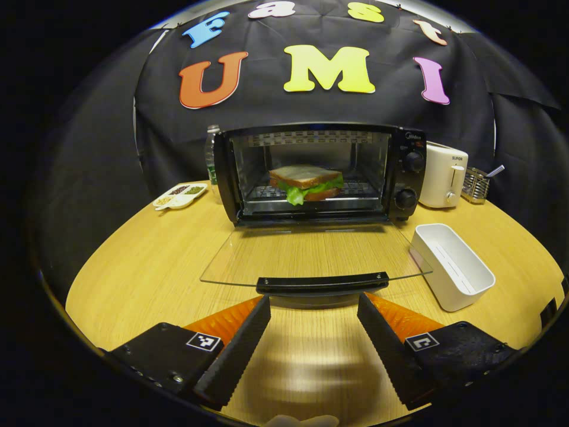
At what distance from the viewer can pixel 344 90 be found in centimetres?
51.0

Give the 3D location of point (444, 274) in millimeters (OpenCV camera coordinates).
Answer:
(169, 77, 139)

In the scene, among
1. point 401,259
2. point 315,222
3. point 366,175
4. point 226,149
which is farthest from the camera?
point 366,175

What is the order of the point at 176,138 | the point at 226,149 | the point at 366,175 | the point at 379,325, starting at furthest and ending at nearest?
1. the point at 176,138
2. the point at 366,175
3. the point at 226,149
4. the point at 379,325

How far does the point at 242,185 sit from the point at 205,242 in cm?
13.4

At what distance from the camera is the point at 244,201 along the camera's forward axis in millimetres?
331

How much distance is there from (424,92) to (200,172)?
969mm

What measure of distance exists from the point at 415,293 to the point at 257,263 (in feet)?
0.717

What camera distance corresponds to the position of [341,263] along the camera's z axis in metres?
0.243

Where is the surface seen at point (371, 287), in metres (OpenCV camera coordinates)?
(0.084, 0.084, 0.160)

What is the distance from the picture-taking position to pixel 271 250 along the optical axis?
0.287 metres

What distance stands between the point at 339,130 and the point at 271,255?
22.8 centimetres

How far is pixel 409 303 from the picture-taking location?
0.159m

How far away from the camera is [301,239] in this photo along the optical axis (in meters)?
0.303

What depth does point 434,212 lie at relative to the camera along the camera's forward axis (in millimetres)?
320

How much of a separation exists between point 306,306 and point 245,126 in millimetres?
648

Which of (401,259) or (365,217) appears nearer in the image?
(401,259)

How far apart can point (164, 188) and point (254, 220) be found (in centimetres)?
69.8

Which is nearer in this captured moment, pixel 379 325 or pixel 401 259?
pixel 379 325

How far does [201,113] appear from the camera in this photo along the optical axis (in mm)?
592

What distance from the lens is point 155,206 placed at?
466 mm

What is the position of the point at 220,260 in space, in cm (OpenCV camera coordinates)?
(-10.2, 8.2, 27.8)

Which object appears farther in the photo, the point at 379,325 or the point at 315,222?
the point at 315,222
